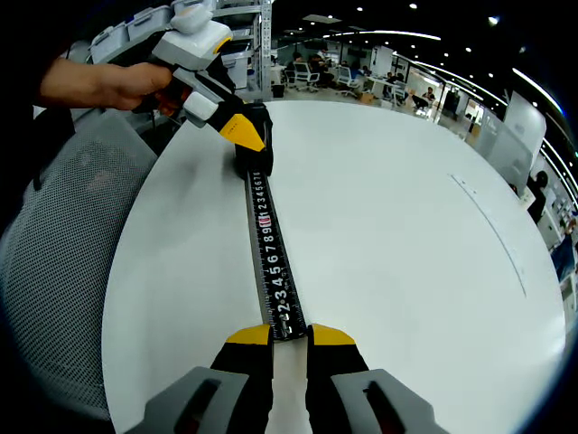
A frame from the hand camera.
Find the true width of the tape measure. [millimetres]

26 millimetres.

